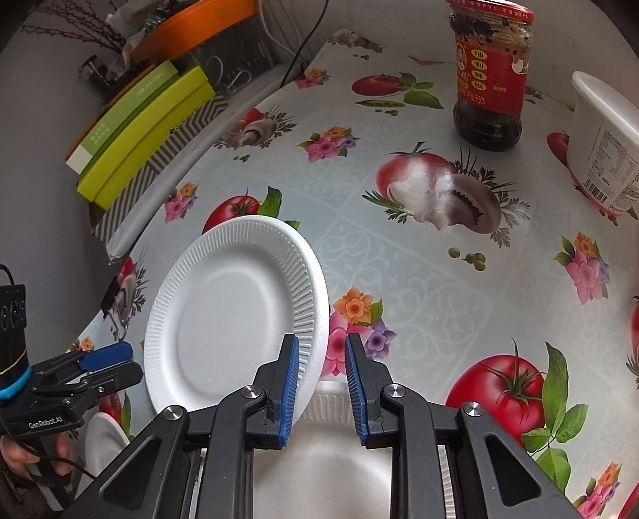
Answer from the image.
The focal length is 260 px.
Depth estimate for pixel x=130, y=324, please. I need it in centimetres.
22.0 cm.
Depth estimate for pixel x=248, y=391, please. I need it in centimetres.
7.6 cm.
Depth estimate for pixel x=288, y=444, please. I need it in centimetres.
12.6 cm.
